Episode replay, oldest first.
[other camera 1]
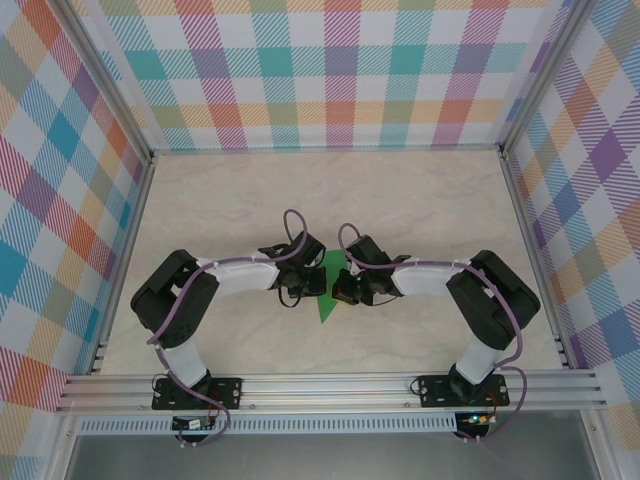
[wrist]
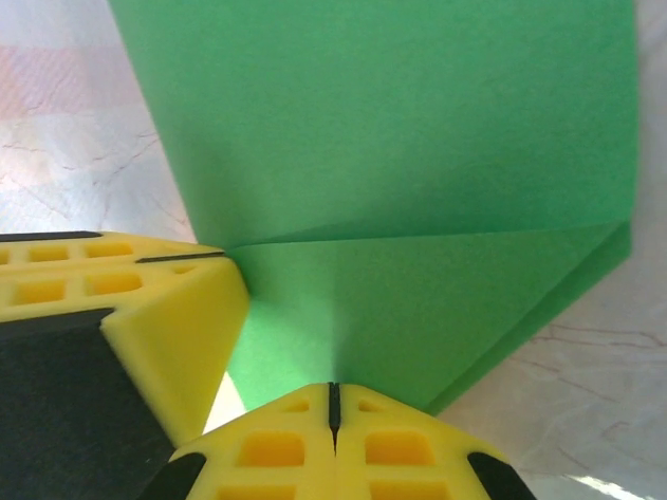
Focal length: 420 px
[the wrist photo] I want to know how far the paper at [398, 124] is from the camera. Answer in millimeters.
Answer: ~68 millimetres
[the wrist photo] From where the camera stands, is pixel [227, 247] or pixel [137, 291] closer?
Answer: pixel [137, 291]
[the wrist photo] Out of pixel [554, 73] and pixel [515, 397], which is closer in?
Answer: pixel [554, 73]
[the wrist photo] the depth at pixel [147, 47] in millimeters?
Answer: ~99 millimetres
